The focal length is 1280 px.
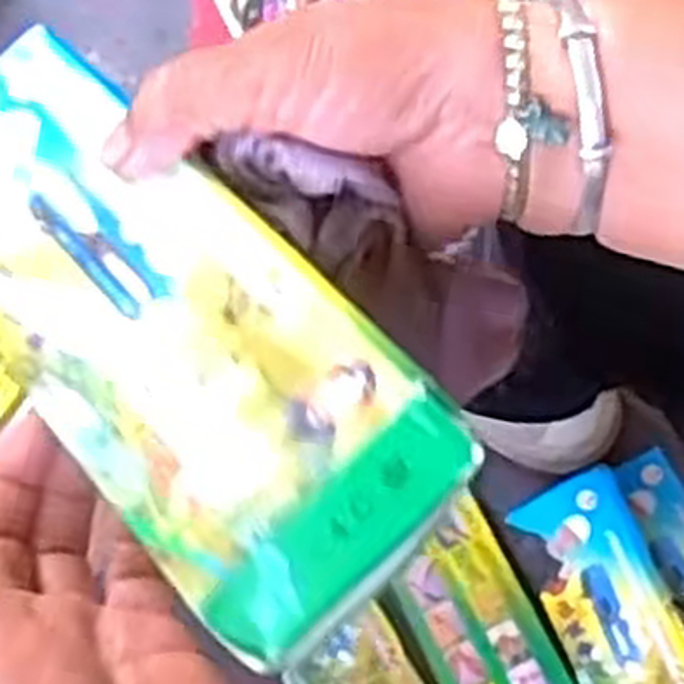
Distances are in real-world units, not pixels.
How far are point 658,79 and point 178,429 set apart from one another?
160 millimetres

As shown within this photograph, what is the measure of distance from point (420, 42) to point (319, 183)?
44 millimetres

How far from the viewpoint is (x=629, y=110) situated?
12.95 inches

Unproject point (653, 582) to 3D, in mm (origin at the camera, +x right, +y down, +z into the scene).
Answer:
(187, 144, 758)

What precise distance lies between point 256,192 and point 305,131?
2.4cm

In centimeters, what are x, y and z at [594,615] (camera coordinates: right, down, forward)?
(15.2, 16.5, 76.3)

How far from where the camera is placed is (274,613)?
27.5cm

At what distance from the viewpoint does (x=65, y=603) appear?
0.341 meters

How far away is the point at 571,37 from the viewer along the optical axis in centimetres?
32.7

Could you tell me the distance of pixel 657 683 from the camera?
2.413 ft

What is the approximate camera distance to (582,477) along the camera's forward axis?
78.0cm

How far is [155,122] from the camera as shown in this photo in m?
0.332

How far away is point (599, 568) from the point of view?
0.766 m

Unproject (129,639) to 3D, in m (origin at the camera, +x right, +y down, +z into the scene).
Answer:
(-0.054, 0.077, 0.335)

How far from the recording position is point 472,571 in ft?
2.570
